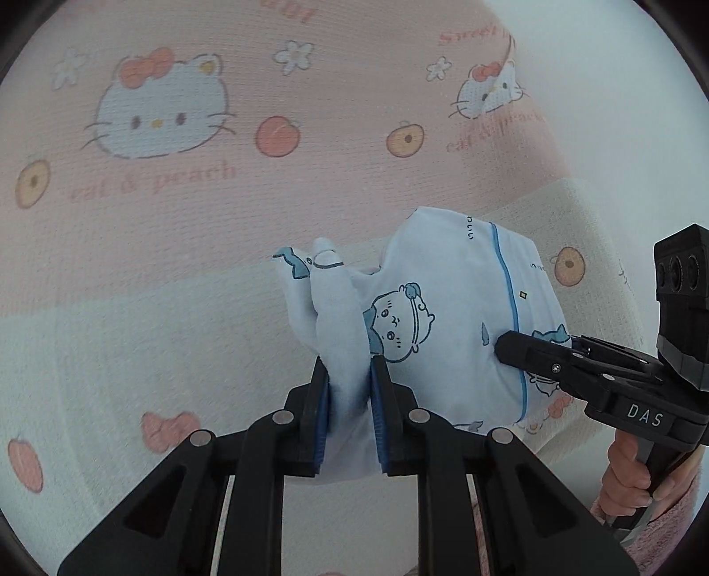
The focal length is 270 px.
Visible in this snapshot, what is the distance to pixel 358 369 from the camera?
0.10 m

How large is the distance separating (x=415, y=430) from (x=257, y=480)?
4.5cm

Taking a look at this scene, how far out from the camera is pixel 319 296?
11.4 centimetres

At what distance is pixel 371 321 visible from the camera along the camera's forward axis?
0.426 ft

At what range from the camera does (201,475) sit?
0.05 meters

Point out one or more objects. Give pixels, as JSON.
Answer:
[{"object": "bedsheet", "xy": [177, 231]}, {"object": "pale blue printed garment", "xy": [448, 319]}]

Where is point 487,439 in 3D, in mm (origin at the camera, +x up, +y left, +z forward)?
(-41, -39, 63)

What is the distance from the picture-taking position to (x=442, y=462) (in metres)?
0.06

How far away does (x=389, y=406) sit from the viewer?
8.2 centimetres

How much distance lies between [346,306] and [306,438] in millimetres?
58

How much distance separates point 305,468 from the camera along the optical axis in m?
0.06

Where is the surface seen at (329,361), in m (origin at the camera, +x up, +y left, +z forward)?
(-0.026, 0.009, 0.106)

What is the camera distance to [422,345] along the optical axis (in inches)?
5.09

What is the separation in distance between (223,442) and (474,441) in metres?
0.07
